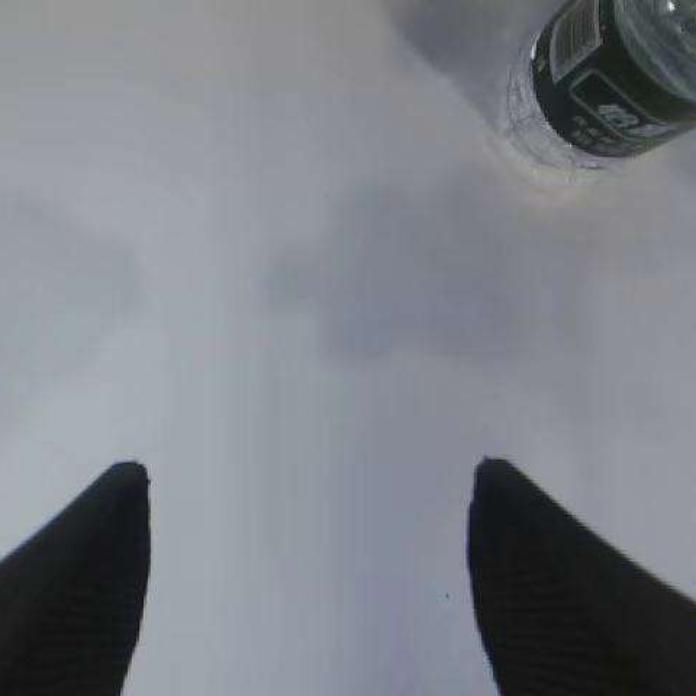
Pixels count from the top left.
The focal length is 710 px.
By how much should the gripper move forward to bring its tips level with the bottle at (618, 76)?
4.7 in
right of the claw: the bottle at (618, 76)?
Yes
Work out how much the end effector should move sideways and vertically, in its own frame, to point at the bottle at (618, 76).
Right: 3.5 in; up: 2.6 in
